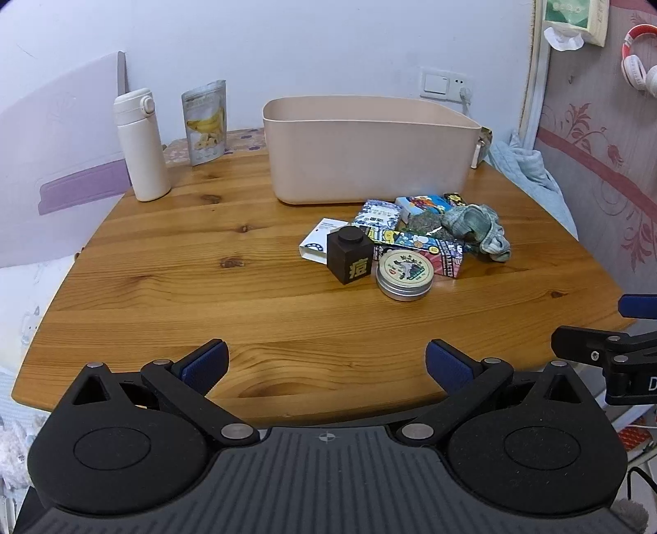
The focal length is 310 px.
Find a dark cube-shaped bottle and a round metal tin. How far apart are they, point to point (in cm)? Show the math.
Dark cube-shaped bottle: pixel (349, 257), depth ≈ 27.0 cm
Round metal tin: pixel (405, 275), depth ≈ 26.8 cm
Gap in the image plane ≈ 5.2 cm
Depth gap = 27.0 - 26.8 = 0.2 cm
Total distance = √(gap in the image plane² + depth gap²) = √(5.2² + 0.2²) = 5.2 cm
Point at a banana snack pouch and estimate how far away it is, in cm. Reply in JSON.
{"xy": [205, 121], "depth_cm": 50.6}
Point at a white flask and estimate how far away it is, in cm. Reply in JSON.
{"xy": [140, 148], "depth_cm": 37.3}
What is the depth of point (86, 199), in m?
0.637
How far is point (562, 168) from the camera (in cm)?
68.9
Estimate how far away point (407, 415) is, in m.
0.194
